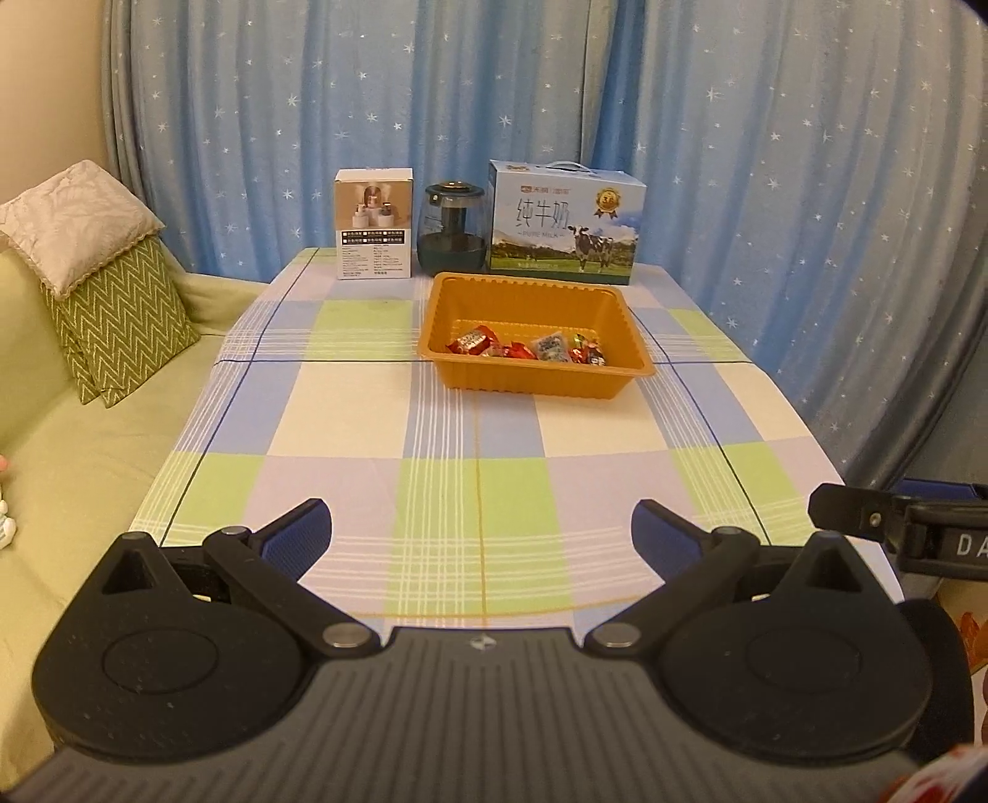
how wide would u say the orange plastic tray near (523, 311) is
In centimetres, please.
27 centimetres
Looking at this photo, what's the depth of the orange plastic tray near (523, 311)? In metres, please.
0.67 metres
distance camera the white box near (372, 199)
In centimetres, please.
71 centimetres
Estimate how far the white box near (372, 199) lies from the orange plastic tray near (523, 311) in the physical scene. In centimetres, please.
32 centimetres
